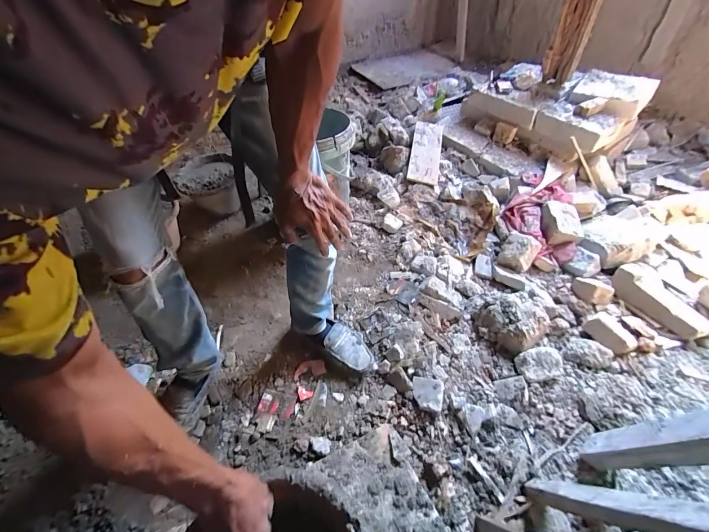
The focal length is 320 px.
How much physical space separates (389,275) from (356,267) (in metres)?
0.12

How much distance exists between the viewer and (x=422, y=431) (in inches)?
29.60

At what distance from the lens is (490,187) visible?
130.0 cm

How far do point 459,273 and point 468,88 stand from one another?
127.2 centimetres

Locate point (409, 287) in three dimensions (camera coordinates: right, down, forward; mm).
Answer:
(175, 69, 1012)

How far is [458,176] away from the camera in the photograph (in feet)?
4.61

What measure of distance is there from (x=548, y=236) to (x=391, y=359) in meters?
0.75

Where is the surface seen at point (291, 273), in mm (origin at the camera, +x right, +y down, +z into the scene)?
(-145, 17, 726)

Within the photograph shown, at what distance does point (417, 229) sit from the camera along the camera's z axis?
1.21 metres

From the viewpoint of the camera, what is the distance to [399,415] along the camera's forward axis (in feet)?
2.57

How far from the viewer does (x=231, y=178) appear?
1.21 m

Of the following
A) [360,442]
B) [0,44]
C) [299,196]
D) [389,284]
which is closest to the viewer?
[0,44]

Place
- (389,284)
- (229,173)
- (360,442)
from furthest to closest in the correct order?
(229,173)
(389,284)
(360,442)

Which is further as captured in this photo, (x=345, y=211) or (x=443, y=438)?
(x=443, y=438)

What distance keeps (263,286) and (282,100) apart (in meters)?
0.75

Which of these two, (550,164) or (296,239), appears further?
(550,164)

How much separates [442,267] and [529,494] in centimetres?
62.8

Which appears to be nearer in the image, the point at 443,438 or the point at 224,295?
the point at 443,438

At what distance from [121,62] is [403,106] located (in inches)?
74.19

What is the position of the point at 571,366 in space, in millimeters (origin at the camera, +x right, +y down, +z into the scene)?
(571, 263, 833)

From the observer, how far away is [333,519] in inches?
22.93

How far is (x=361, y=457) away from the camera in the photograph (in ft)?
2.21

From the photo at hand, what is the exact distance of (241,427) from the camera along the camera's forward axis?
0.78 metres
